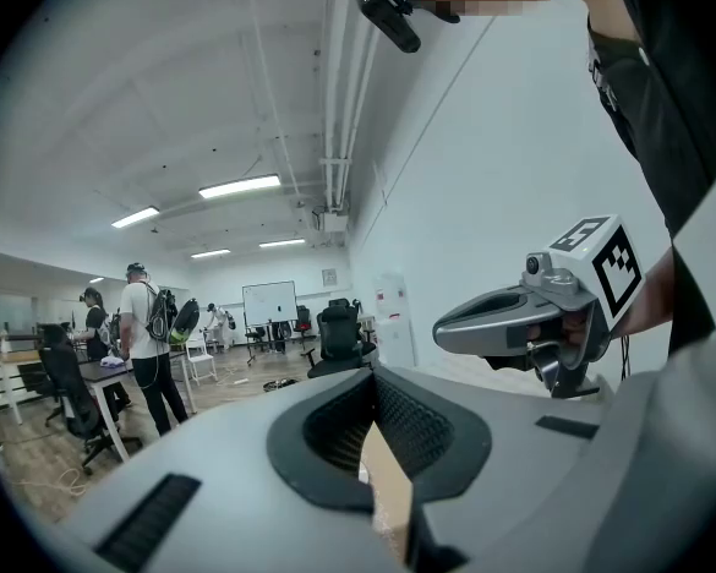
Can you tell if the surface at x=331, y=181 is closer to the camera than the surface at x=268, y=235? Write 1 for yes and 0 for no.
1
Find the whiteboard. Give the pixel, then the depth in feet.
x=269, y=304, 13.5ft
